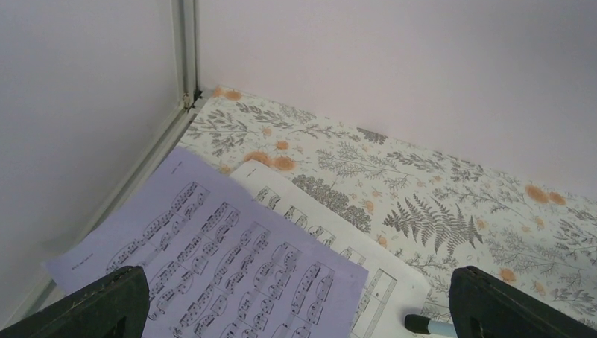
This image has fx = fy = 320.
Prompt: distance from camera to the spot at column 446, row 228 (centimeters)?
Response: 48.0 centimeters.

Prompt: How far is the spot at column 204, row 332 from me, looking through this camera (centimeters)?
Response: 32.4 centimeters.

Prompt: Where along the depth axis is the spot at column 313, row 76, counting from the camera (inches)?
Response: 21.1 inches.

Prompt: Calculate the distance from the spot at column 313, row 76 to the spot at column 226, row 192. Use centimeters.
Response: 24.3 centimeters.

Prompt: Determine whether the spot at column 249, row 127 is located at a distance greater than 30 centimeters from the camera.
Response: Yes.

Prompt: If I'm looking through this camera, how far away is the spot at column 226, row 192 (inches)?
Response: 17.3 inches.

